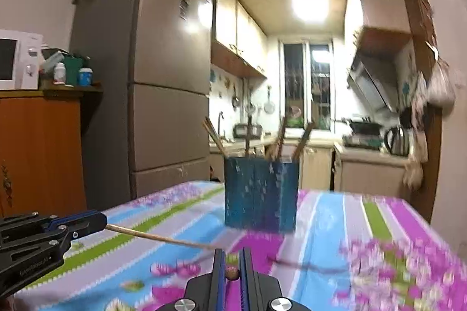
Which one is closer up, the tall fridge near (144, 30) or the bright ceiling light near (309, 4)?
tall fridge

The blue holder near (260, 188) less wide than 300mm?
yes

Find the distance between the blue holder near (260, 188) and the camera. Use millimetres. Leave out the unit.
465

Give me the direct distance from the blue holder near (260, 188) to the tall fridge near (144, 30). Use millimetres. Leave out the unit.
838

